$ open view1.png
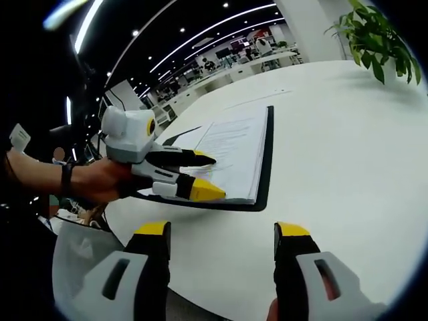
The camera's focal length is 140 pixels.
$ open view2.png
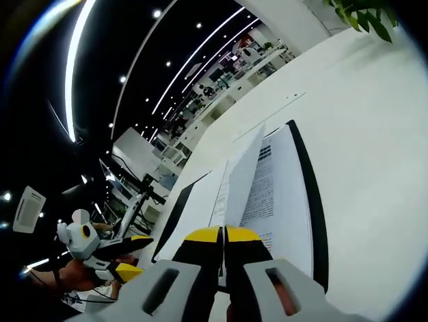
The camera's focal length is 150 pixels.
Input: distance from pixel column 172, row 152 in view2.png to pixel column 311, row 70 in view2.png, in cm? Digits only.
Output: 329.3
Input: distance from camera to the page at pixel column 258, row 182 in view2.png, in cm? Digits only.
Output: 23.3
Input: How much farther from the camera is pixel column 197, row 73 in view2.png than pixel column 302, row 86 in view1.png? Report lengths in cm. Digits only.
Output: 494.7
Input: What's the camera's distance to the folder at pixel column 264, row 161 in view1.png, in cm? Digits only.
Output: 23.2
